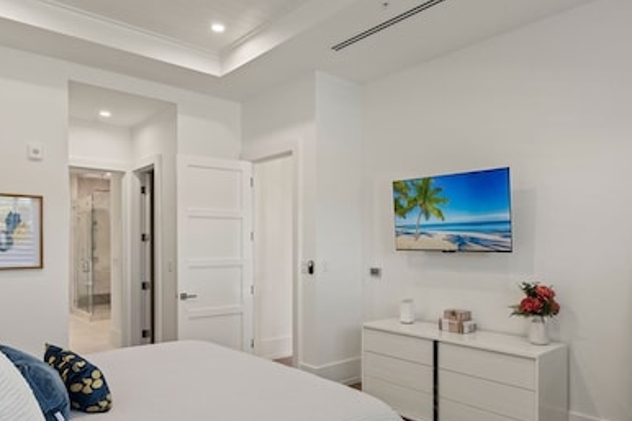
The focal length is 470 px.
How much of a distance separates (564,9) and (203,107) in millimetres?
3210

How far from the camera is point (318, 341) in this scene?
402cm

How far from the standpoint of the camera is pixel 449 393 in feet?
9.89

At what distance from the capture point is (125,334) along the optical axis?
551cm

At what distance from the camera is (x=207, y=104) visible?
191 inches

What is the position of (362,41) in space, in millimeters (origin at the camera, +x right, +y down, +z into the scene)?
(350, -1217, 3572)

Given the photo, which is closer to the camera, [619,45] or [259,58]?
[619,45]

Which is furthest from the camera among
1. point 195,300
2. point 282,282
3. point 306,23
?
point 282,282

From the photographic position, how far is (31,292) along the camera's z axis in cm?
369

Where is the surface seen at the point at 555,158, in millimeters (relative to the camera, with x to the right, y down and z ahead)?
(1566, -333, 3049)

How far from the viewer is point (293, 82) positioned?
14.4 feet

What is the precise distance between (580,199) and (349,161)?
2034 millimetres

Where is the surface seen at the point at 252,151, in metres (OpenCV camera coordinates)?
(-0.62, -0.57, 4.83)

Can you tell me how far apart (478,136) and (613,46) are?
0.98 meters

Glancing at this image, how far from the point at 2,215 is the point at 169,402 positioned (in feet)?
8.60

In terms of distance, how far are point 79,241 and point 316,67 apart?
17.7ft

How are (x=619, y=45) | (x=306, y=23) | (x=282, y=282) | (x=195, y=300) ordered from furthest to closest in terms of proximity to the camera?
(x=282, y=282) > (x=195, y=300) > (x=306, y=23) > (x=619, y=45)

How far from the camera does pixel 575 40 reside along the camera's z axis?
3.00m

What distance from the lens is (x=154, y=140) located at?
5.20m

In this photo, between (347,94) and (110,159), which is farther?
(110,159)

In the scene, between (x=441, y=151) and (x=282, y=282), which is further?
(x=282, y=282)

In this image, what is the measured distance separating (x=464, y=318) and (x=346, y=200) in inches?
61.6

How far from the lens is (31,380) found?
1530 mm
